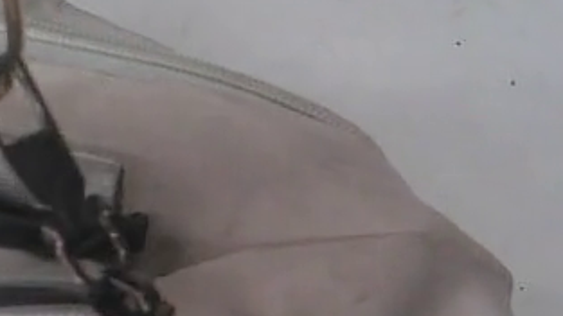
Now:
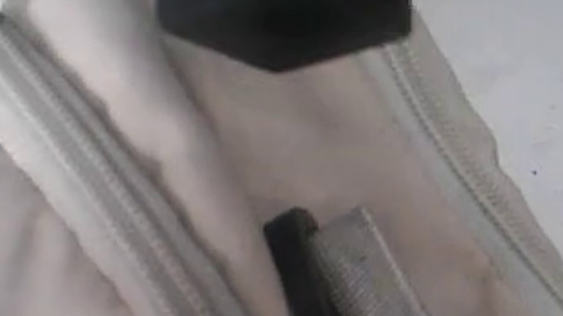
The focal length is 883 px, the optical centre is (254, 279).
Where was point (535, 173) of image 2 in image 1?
[459, 39]
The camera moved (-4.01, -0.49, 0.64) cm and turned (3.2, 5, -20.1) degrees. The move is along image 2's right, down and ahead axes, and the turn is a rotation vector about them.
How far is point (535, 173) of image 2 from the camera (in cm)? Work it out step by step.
Same point in image 1: (459, 39)
Lens distortion: small
Corrected for the turn = (459, 39) rotated by (-3.2, -5, 20.1) degrees = (438, 163)
Disparity in x = 438 - 535 = -97 px
Pixels from centre = 438 - 254 = 184 px
Depth = (focal length · move right - pixels from centre · move ahead) / disparity = (883 · (-4.01) - 184 · 0.64) / (-97) = (-3540.83 - 117.76) / (-97) = -3658.59 / (-97) = 37.7 cm
